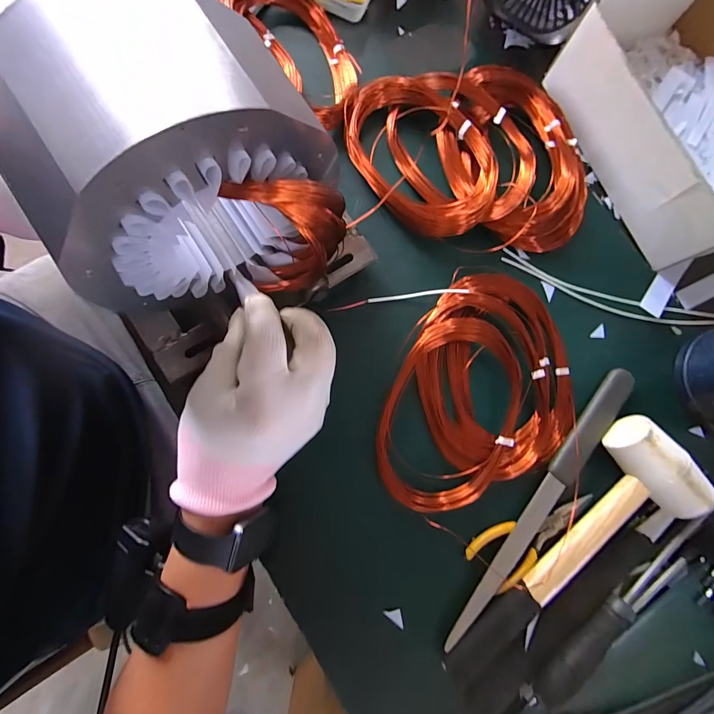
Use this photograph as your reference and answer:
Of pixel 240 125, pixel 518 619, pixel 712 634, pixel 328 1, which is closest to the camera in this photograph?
pixel 240 125

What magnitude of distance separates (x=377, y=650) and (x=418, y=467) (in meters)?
0.142

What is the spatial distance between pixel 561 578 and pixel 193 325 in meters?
0.355

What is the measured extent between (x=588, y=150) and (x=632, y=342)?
0.207m

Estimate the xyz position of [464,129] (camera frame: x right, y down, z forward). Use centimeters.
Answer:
(10.2, -21.6, 33.5)

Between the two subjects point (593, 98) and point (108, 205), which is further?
point (593, 98)

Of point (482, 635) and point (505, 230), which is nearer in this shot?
point (482, 635)

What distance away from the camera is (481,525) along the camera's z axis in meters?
0.304

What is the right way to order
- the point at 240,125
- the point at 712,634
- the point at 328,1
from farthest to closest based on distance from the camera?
1. the point at 328,1
2. the point at 712,634
3. the point at 240,125

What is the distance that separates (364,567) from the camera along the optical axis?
301 mm

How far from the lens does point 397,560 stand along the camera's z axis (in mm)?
302

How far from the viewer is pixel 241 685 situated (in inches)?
37.41

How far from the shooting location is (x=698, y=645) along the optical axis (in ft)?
1.008

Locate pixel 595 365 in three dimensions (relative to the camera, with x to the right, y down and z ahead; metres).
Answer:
(0.228, 0.008, 0.335)

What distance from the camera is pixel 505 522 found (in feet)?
0.985

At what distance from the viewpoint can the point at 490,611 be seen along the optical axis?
11.09 inches

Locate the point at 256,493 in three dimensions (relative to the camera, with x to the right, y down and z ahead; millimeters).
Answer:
(-67, 92, 235)

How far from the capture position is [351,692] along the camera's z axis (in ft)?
0.874

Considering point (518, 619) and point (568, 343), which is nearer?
point (518, 619)

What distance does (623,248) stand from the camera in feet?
1.188

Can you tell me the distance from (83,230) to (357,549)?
29.7cm

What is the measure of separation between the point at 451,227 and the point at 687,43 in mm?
362

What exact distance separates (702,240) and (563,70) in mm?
215
